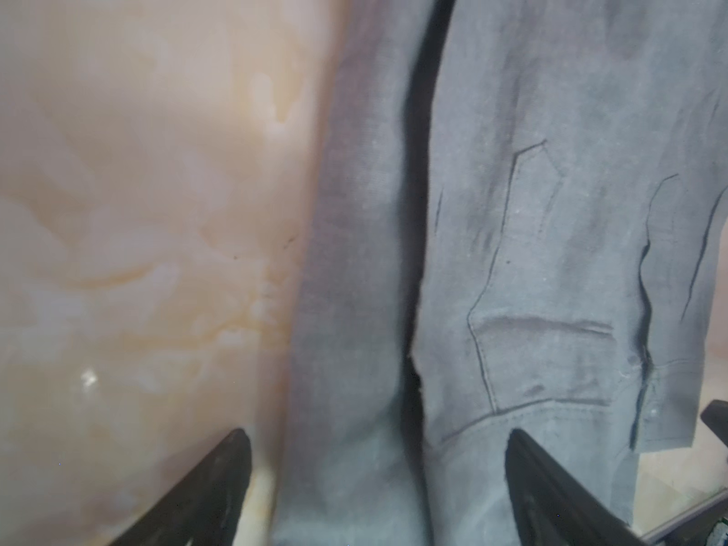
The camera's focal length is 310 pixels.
quick q: the point at (x=48, y=35) farther from cam than the point at (x=651, y=64)? (yes/no) No
depth from camera for the point at (x=456, y=61)
Measure in cm. Just the number. 9
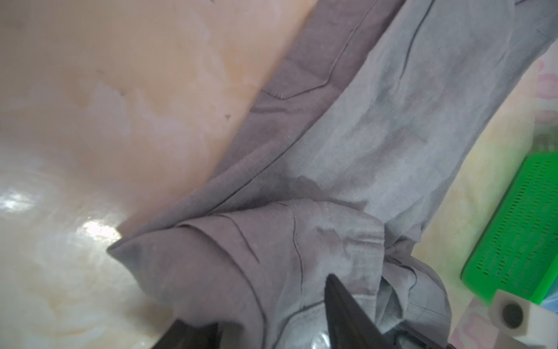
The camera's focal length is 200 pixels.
quick q: the point at (x=410, y=55) farther from cam than the point at (x=134, y=138)? (yes/no) Yes
depth from camera for the point at (x=89, y=184)
Measure in cm. Just the number. 9
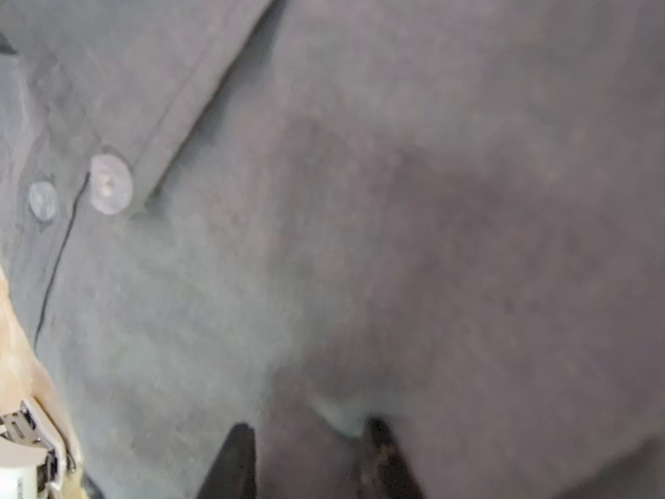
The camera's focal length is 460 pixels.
quick q: the point at (x=341, y=82) farther from cam than the point at (x=99, y=159)? (yes/no) No
depth from camera for the point at (x=56, y=188)
Measure in cm. Just the number. 11
